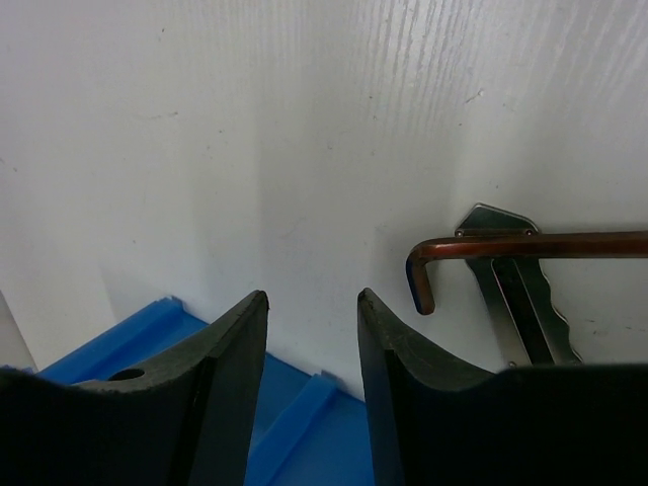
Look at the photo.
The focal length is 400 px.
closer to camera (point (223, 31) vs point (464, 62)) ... point (464, 62)
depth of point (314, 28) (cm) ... 15.9
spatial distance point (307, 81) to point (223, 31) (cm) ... 4.9
